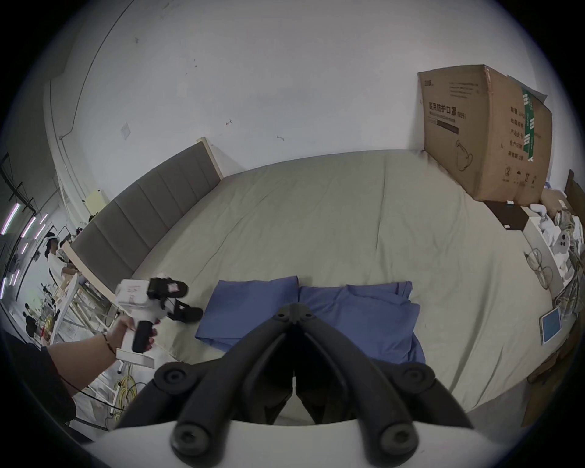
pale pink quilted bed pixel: can't see any pale pink quilted bed
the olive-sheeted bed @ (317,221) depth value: 52.6 centimeters
